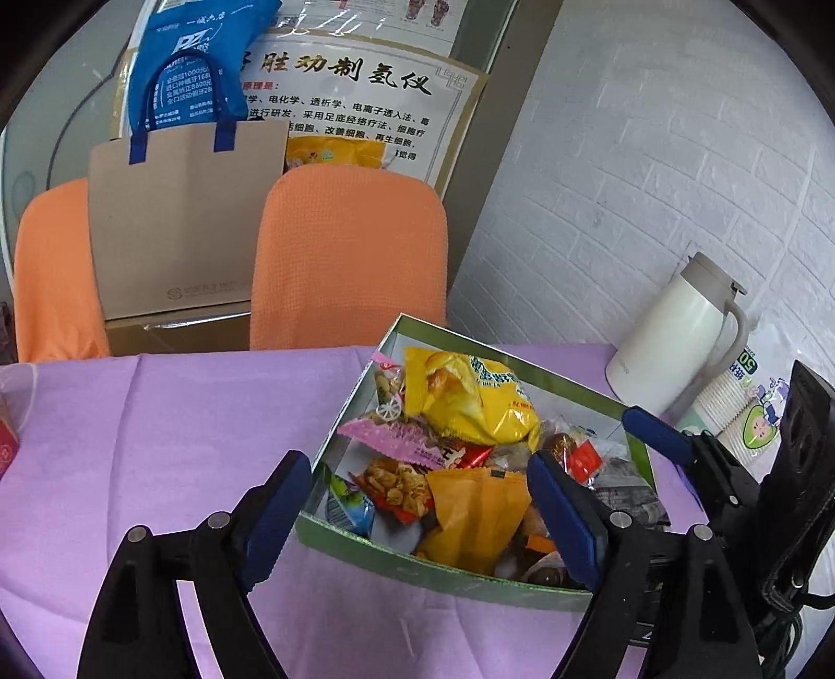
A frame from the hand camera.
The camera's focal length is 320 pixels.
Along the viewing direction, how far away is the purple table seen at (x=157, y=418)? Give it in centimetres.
21.1

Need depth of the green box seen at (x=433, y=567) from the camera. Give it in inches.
5.6

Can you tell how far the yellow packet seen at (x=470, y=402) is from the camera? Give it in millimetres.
199

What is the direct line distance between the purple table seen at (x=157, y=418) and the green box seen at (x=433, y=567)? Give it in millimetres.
254

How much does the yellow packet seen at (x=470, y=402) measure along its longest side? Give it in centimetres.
8.8

